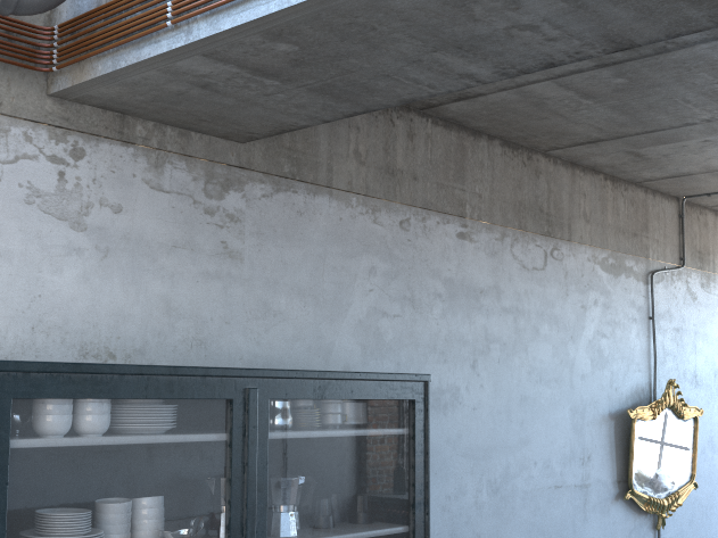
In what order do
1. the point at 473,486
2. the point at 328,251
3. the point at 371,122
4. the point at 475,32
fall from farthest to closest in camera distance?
the point at 473,486 > the point at 371,122 > the point at 328,251 > the point at 475,32

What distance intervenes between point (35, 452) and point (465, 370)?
11.0 feet

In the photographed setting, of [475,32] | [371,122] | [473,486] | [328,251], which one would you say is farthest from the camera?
[473,486]

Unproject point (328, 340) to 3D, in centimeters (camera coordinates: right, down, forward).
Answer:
(-16, 38, 535)

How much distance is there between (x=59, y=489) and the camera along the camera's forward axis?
3.46m

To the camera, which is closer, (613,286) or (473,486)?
(473,486)

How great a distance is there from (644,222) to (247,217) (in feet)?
14.2

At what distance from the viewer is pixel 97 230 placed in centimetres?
432

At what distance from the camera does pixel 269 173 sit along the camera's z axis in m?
5.12

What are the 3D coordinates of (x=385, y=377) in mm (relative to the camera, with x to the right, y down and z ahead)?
(122, 509, 4744)

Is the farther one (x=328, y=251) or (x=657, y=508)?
(x=657, y=508)

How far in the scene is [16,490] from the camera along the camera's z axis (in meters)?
3.34

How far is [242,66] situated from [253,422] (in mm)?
1423

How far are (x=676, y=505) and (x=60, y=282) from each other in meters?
5.75

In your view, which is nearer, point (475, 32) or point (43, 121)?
point (475, 32)

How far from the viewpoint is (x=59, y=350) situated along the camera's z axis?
414cm

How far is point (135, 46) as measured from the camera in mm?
3783

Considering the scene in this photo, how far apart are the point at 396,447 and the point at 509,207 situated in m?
2.45

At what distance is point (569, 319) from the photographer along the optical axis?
23.7 ft

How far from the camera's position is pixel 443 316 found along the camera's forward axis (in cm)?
612

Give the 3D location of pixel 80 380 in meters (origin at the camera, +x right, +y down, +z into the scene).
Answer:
(-0.98, 0.39, 3.53)

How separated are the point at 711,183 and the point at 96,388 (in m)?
6.06

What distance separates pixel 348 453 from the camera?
15.0ft
